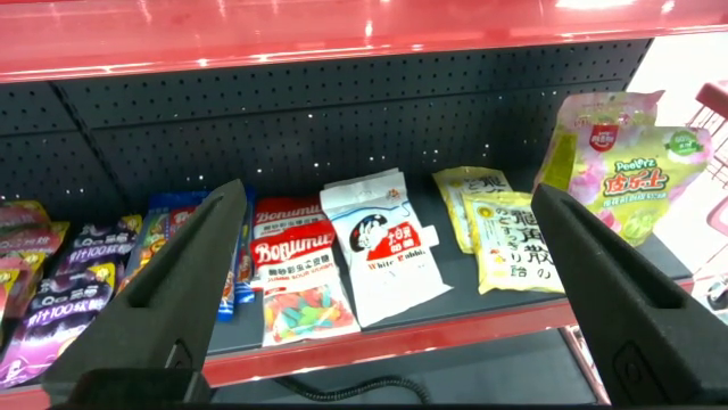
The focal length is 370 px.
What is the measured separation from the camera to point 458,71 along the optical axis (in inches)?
23.65

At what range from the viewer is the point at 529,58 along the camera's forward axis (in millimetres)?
607

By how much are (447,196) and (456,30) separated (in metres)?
0.473

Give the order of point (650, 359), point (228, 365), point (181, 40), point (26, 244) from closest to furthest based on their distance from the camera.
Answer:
point (650, 359) < point (181, 40) < point (228, 365) < point (26, 244)

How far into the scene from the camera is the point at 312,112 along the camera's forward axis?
0.603m

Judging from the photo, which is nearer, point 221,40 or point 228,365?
point 221,40

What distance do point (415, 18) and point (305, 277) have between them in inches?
15.40

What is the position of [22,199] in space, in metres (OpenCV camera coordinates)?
(-0.569, -0.015, 0.620)

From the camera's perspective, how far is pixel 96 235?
24.25 inches

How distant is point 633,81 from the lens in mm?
664

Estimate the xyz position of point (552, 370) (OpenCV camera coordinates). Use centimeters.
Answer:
(43.1, 37.0, 85.8)

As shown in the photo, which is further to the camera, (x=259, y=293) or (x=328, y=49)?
(x=259, y=293)

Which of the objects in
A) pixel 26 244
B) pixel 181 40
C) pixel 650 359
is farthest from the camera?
pixel 26 244

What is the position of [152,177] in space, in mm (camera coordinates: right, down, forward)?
(-355, -54, 629)

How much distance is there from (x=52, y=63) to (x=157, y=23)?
0.059 metres

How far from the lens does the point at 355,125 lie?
0.634 metres

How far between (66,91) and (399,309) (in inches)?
21.98

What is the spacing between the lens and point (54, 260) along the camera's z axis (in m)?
0.602

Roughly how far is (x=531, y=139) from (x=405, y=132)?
0.254m

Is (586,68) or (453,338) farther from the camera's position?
(586,68)

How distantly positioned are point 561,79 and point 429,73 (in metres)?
0.238

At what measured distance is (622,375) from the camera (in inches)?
3.51

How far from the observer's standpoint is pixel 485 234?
0.591 m
